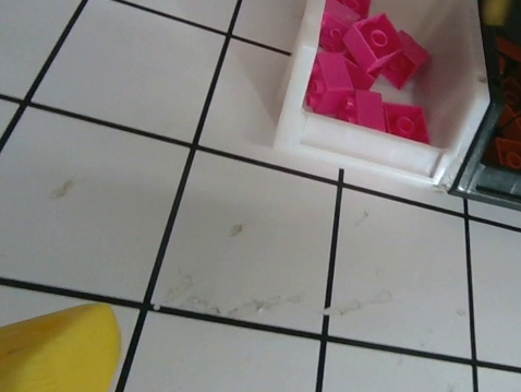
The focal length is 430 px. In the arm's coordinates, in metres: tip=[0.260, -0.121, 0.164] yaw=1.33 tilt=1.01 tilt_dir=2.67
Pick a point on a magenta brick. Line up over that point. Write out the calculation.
Magenta brick: at (373, 40)
Where the gripper would land: (224, 373)
Error right in the image ≈ 0.074 m
Error up in the image ≈ 0.212 m
Image right, in the arm's axes = (cos(yaw), sin(yaw)) = (cos(1.33), sin(1.33)) = (0.238, 0.971)
Image up, in the arm's axes = (-sin(yaw), cos(yaw)) = (-0.971, 0.238)
Move = error right × image right + error up × image up = 0.074 × (0.238, 0.971) + 0.212 × (-0.971, 0.238) = (-0.188, 0.122) m
New position = tip + move = (0.260, -0.121) + (-0.188, 0.122) = (0.072, 0.001) m
Length of the move = √((-0.188)² + 0.122²) = 0.224 m
Lined up before moving (within 0.02 m)? 0.224 ≥ 0.02, so no
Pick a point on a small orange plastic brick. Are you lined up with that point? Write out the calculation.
Small orange plastic brick: at (513, 154)
Where the gripper would land: (224, 373)
Error right in the image ≈ 0.198 m
Error up in the image ≈ 0.155 m
Image right, in the arm's axes = (cos(yaw), sin(yaw)) = (cos(1.33), sin(1.33)) = (0.238, 0.971)
Image up, in the arm's axes = (-sin(yaw), cos(yaw)) = (-0.971, 0.238)
Move = error right × image right + error up × image up = 0.198 × (0.238, 0.971) + 0.155 × (-0.971, 0.238) = (-0.103, 0.229) m
New position = tip + move = (0.260, -0.121) + (-0.103, 0.229) = (0.157, 0.108) m
Length of the move = √((-0.103)² + 0.229²) = 0.251 m
Lined up (within 0.02 m)? 0.251 ≥ 0.02, so no
